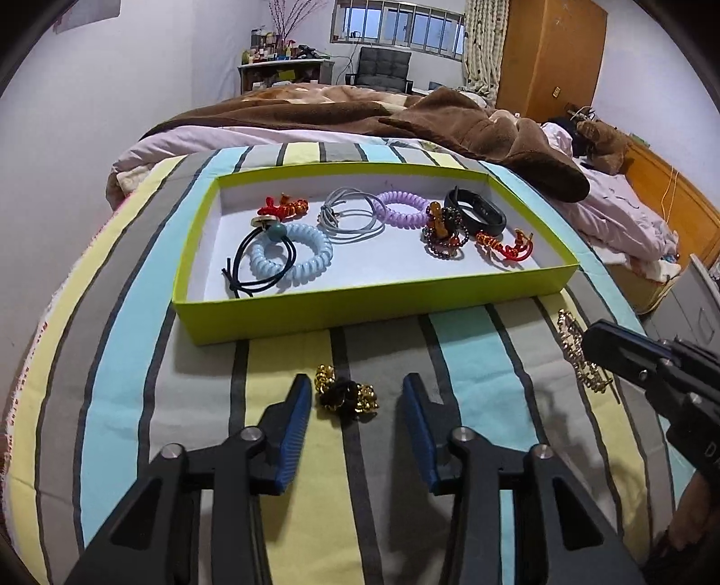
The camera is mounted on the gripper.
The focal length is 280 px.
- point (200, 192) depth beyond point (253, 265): 2.9 inches.
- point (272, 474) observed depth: 2.6 inches.
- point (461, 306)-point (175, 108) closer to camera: Point (461, 306).
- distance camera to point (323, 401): 4.6 inches.
